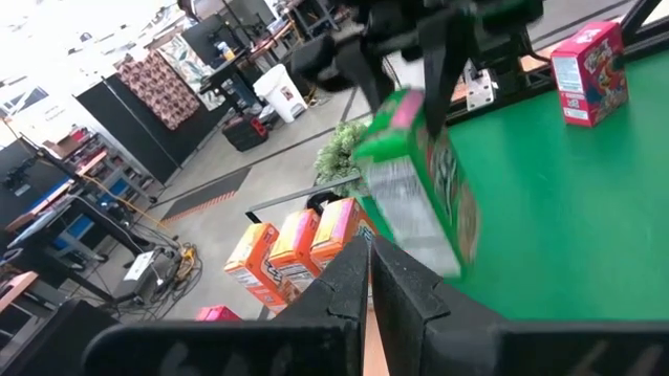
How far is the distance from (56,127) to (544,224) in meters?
5.71

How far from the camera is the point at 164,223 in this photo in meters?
4.04

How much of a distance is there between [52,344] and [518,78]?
2446mm

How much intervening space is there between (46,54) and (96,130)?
1072 mm

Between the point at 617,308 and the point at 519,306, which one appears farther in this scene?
the point at 519,306

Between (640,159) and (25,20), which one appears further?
(25,20)

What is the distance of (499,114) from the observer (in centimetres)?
62.3

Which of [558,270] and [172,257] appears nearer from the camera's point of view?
[558,270]

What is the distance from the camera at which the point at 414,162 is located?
20.5 centimetres

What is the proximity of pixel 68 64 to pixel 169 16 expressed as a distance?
5.297 feet

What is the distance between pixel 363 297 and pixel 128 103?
5837 mm

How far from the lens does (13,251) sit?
2571 millimetres

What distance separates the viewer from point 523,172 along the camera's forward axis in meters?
0.49

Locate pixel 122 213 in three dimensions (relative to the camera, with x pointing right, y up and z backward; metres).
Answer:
(-2.165, -0.256, -3.454)

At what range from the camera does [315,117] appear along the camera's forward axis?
3.86m

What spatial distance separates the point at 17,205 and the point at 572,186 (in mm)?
3727

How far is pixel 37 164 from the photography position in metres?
2.87

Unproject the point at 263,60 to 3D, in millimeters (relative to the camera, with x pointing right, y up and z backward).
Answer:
(-993, 1795, -4774)

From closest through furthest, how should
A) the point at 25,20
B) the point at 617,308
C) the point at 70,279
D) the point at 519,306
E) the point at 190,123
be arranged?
1. the point at 617,308
2. the point at 519,306
3. the point at 70,279
4. the point at 25,20
5. the point at 190,123

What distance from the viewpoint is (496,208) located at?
18.62 inches

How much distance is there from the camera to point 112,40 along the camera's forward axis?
4948 millimetres

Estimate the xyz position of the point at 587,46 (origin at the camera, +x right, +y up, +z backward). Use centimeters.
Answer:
(32.0, 17.9, -42.3)

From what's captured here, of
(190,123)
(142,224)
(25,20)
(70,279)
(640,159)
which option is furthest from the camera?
(190,123)
